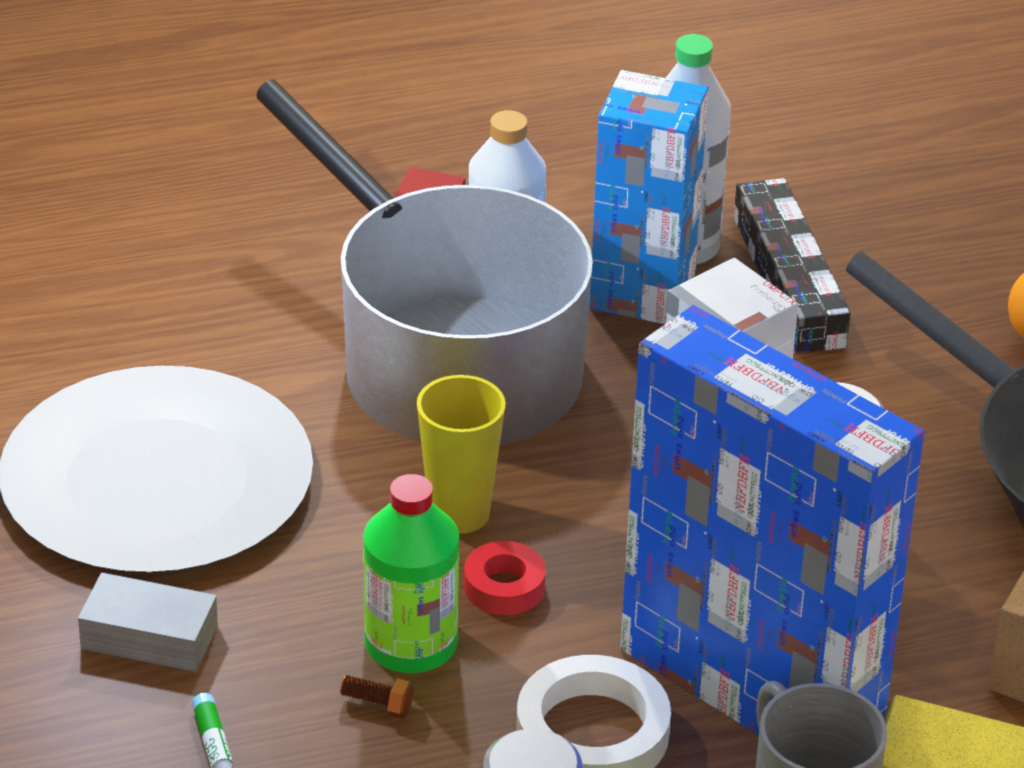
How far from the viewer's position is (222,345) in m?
2.654

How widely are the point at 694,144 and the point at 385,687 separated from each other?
550 mm

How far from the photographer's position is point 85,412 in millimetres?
2567

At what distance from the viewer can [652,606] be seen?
2.336m

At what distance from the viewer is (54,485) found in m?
2.505

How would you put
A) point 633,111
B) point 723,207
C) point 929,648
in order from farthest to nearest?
point 723,207, point 633,111, point 929,648

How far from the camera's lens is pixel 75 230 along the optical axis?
9.088 feet

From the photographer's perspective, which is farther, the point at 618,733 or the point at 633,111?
the point at 633,111

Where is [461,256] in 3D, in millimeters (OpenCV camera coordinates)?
(-42, -106, 2679)

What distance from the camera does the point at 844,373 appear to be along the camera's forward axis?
2.644 m

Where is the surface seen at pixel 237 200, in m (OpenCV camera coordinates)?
(-0.240, -0.160, 2.809)

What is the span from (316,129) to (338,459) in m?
0.296

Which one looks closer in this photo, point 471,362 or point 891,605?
point 891,605

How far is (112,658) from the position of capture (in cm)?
236.9

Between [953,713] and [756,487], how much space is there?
24.2 cm

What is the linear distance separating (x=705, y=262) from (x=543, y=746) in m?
0.719

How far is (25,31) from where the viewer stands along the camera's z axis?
9.860ft
